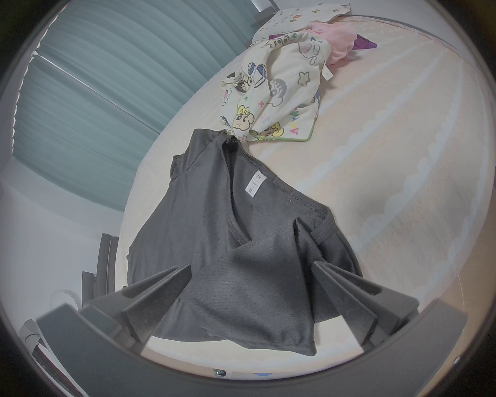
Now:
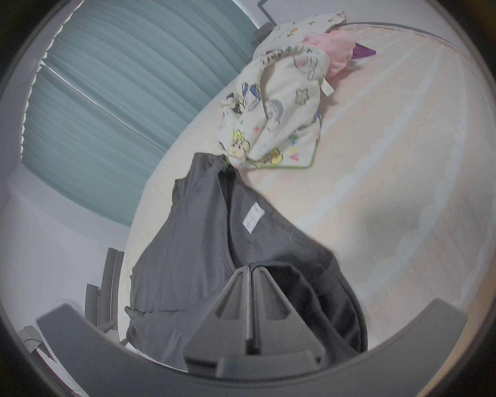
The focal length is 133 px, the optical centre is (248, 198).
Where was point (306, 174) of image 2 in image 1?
[304, 146]
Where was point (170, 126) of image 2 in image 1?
[165, 108]
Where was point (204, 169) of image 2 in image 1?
[205, 144]
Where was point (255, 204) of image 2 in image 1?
[257, 171]
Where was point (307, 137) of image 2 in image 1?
[306, 114]
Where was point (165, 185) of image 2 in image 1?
[161, 163]
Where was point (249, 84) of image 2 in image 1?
[256, 64]
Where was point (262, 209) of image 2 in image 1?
[264, 175]
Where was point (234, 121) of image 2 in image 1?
[238, 98]
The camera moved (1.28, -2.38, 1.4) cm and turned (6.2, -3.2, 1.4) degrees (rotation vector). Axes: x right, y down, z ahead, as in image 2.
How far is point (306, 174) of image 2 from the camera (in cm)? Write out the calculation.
Same point in image 1: (304, 146)
Lens distortion: too large to triangulate
Depth by eye ≈ 14.5 cm
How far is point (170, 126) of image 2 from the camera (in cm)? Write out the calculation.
Same point in image 1: (165, 108)
Lens distortion: too large to triangulate
Depth by eye ≈ 122.1 cm
